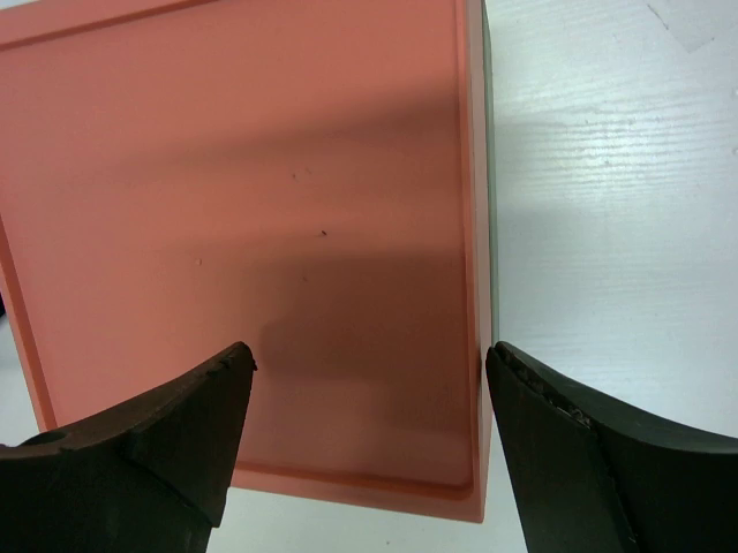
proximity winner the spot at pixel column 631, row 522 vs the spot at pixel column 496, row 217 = spot at pixel column 631, row 522
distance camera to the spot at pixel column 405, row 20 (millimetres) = 121
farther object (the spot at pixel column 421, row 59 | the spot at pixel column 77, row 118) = spot at pixel column 77, row 118
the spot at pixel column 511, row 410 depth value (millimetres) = 124
